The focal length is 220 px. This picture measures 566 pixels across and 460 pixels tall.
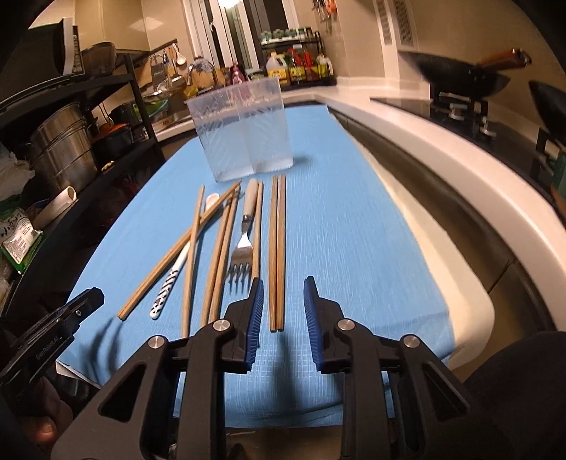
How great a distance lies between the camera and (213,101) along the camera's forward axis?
27.7 centimetres

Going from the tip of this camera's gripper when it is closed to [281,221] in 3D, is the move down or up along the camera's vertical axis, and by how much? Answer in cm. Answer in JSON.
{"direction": "up", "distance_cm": 4.8}

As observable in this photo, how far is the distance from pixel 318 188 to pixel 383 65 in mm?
1105

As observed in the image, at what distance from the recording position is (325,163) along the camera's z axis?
1.110ft

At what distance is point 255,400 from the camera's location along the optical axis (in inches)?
4.28

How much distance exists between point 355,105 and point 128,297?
1.959ft

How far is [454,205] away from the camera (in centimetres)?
22.0

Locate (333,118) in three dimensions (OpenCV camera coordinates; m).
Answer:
(0.154, -0.342, 0.577)

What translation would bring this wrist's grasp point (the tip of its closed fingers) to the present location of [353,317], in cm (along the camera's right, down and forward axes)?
(5.0, 2.5, 1.3)

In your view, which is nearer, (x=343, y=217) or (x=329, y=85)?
(x=343, y=217)

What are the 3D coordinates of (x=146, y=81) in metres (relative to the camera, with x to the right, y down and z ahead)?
(-1.002, -1.111, 1.079)

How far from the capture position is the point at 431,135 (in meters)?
0.247

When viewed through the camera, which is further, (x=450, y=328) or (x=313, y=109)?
(x=313, y=109)

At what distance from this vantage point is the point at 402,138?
0.963 feet

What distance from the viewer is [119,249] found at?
0.889 feet

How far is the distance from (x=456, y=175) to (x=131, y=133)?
1.143m

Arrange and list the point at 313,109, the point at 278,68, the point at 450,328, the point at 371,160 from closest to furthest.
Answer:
the point at 450,328, the point at 371,160, the point at 313,109, the point at 278,68

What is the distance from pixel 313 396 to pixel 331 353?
71mm

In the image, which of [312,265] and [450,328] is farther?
[312,265]

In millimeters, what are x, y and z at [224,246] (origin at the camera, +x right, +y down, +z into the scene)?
(-60, 15, 222)

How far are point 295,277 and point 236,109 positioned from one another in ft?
0.856

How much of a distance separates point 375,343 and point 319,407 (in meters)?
0.078

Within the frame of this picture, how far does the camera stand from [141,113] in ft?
2.533

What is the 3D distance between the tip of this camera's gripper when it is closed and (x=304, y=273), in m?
0.057

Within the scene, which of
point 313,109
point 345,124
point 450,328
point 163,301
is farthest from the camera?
point 313,109

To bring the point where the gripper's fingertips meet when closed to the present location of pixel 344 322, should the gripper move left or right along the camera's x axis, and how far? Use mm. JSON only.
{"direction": "right", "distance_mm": 23}

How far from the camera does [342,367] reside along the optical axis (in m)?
0.066
